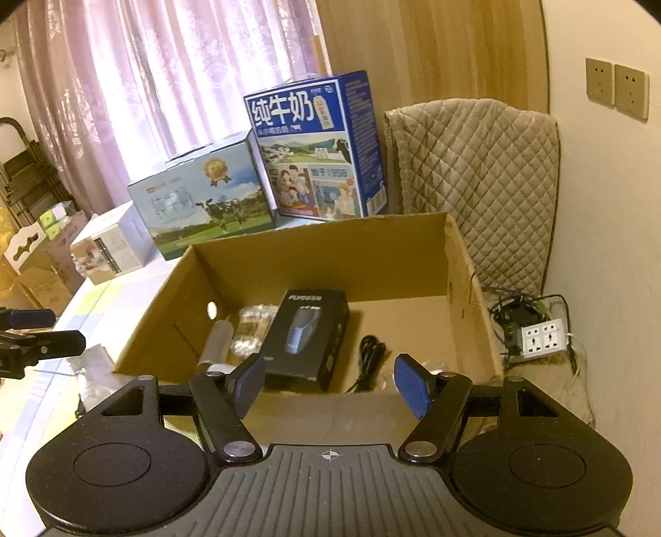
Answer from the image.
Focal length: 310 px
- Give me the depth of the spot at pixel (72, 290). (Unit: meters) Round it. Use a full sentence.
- In this image, the depth of the spot at pixel (72, 290) is roughly 1.03 meters.
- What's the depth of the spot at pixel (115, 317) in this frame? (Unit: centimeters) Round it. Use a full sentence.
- Looking through the camera, the spot at pixel (115, 317) is about 53 centimeters away.
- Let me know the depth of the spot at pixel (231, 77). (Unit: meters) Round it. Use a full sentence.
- The distance from the camera to the spot at pixel (231, 77) is 1.15 meters.
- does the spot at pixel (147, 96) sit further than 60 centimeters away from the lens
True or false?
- true
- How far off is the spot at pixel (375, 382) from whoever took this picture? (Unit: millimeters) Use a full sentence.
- The distance from the camera to the spot at pixel (375, 382) is 326 millimeters.
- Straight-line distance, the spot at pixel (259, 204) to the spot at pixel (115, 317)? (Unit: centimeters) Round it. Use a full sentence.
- As the crow flies, the spot at pixel (259, 204) to the spot at pixel (115, 317) is 38 centimeters.
